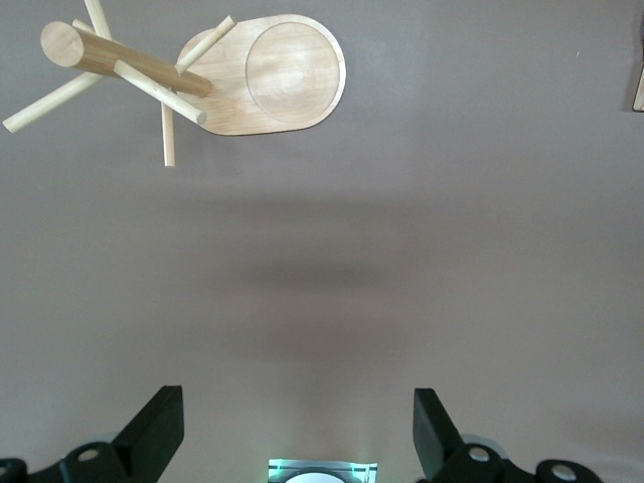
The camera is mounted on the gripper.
Left/right offset of the thin peg at (126, 70) with respect to the end effector? (in millimetres) A rough figure will do.
Approximately 130 millimeters left.

To point directly at the thin peg at (126, 70), which way does the arm need to shift in the wrist camera view, upward or downward?
I'd say up.

